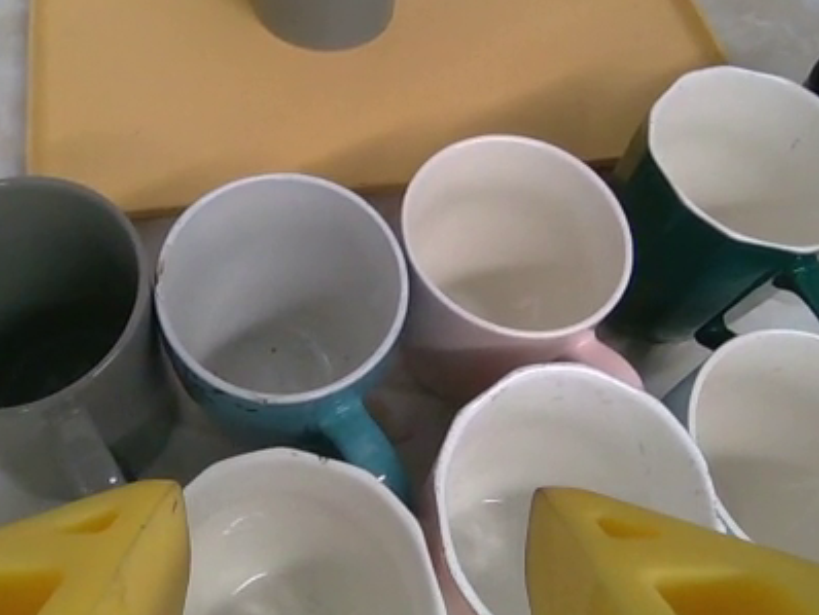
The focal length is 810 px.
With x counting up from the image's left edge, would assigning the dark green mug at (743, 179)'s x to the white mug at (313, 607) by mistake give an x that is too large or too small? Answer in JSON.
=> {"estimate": "too large"}
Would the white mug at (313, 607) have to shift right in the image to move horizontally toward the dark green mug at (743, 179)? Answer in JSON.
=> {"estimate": "yes"}
